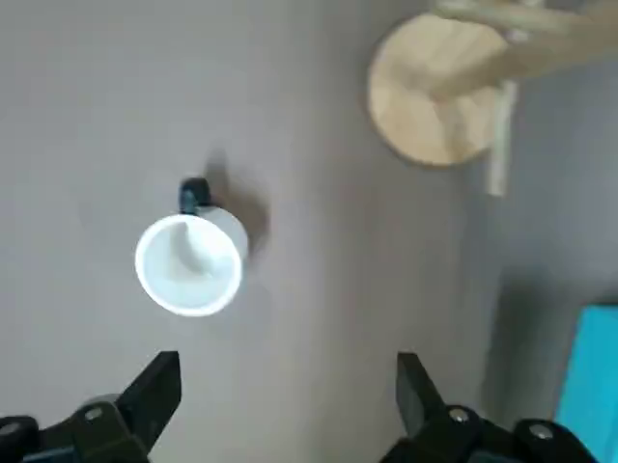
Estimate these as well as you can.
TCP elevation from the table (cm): 26
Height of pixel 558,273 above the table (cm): 0
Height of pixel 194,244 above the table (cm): 2
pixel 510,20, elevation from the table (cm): 21
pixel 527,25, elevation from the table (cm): 22
